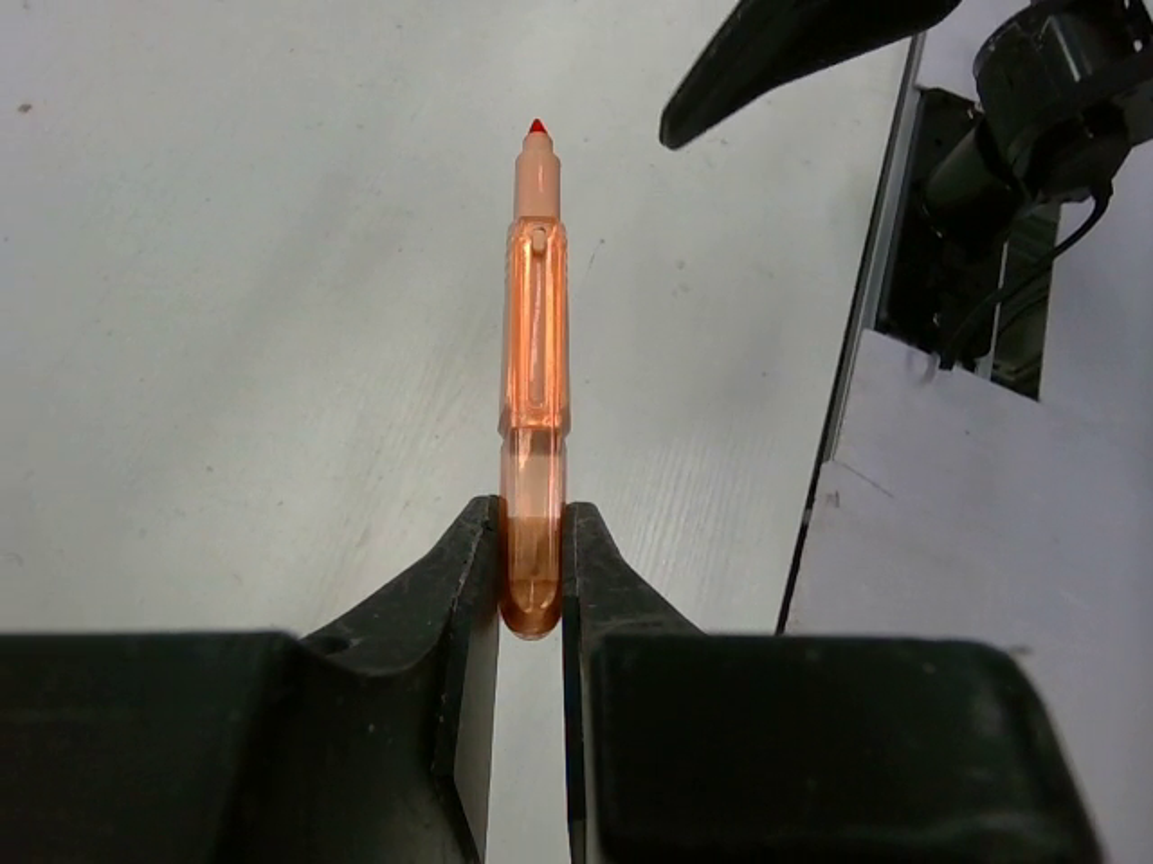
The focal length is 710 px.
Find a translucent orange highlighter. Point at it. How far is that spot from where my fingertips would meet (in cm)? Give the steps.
Where the fingertips would meet: at (537, 518), depth ~ 14.9 cm
Translucent orange highlighter: at (534, 404), depth ~ 13.7 cm
Forward = object depth - fingertip depth = 13.7 - 14.9 = -1.2 cm
Right of the fingertips ~ 0.0 cm
Down from the fingertips ~ -2.3 cm
Total distance = sqrt(forward**2 + right**2 + down**2) = sqrt((-1.2)**2 + 0.0**2 + (-2.3)**2) = 2.6 cm
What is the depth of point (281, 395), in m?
0.36
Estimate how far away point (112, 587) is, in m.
0.32
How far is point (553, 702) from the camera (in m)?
0.33
